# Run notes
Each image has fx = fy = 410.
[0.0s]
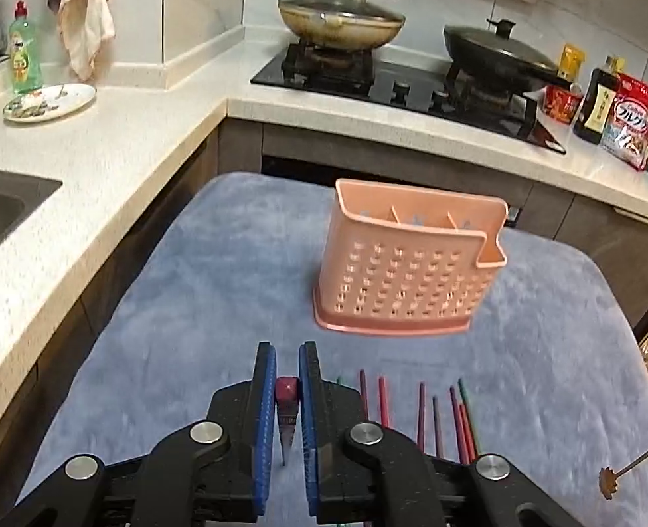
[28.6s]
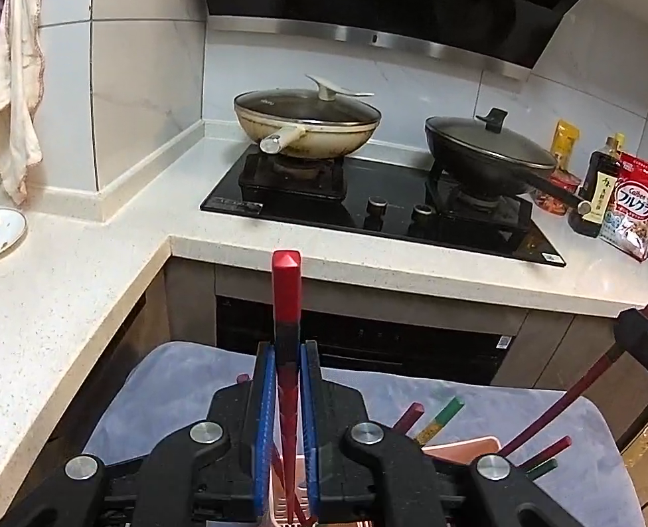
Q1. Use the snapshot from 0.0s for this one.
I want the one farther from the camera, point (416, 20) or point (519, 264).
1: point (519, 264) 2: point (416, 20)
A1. 2: point (416, 20)

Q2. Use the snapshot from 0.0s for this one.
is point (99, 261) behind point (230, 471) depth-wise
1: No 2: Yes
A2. 2: Yes

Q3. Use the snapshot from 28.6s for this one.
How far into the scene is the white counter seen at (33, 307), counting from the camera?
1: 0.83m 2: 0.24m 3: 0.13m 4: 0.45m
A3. 4: 0.45m

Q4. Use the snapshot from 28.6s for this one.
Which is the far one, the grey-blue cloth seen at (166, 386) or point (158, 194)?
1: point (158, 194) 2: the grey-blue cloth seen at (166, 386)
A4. 1: point (158, 194)

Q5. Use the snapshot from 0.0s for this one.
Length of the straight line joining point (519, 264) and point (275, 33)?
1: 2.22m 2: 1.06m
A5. 2: 1.06m

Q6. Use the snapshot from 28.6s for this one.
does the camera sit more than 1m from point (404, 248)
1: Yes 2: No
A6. 2: No

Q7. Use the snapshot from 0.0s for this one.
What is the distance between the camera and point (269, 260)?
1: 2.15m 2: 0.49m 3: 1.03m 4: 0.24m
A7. 2: 0.49m

